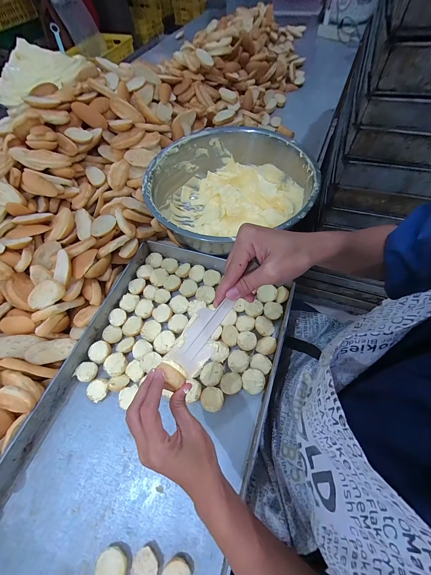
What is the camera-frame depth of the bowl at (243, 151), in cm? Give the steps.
Opposite edges: (141, 188), (320, 188)
True size parallel to the image plane ≈ 44.9 cm
Apparent size = 320 − 141 = 179 px
Focal length ≈ 230 px
Depth = focal length × true size / apparent size = 230 × 44.9 / 179 = 57.7 cm
